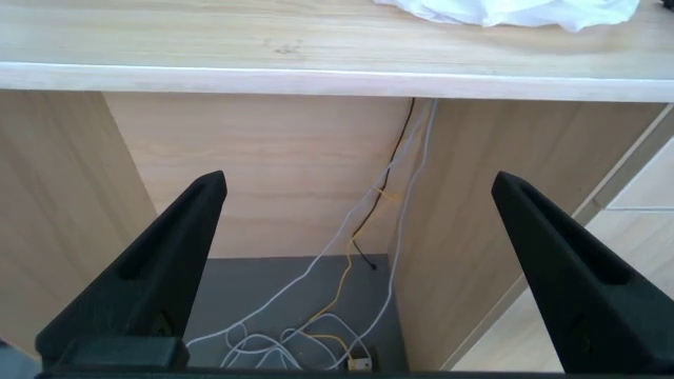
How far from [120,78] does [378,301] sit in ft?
3.40

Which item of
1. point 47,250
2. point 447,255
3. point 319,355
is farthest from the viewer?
point 319,355

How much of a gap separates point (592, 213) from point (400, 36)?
0.940 ft

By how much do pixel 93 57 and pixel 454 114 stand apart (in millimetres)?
632

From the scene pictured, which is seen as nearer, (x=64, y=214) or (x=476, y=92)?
(x=476, y=92)

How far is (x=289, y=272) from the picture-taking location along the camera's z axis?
3.902ft

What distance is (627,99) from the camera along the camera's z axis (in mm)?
251

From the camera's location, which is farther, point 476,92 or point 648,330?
point 476,92

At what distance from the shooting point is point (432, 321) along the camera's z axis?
2.778ft

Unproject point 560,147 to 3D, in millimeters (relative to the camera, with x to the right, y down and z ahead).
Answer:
(275, -62, 434)

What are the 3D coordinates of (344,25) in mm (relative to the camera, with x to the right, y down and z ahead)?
(5, -146, 296)

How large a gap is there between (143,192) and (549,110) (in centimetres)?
93.0

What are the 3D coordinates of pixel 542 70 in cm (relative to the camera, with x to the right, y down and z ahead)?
(14.4, -9.1, 24.7)

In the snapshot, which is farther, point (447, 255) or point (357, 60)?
point (447, 255)

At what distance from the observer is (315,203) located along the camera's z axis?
1042mm

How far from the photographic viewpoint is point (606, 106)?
0.37m

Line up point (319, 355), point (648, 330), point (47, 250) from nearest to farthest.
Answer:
point (648, 330) < point (47, 250) < point (319, 355)

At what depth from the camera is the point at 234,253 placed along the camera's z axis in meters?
1.19

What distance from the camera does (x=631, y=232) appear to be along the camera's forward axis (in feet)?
1.29

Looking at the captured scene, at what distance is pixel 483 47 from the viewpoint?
273 mm

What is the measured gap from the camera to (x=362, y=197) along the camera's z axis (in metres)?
1.04

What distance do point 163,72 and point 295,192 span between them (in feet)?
2.58

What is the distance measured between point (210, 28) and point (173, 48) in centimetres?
4.6
